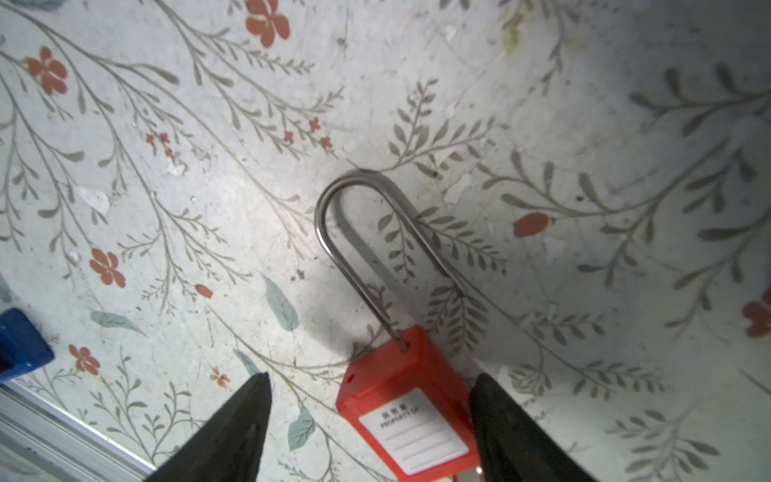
- Lateral offset, tool tip to the padlock at (402,395), in metres? Roughly is fine. Answer in JSON. Use signs: + is right.
- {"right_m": 0.01}
- So how far away from us is the padlock at (402,395) in this picture, in metres? Roughly is fine. Answer in JSON.
- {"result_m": 0.09}
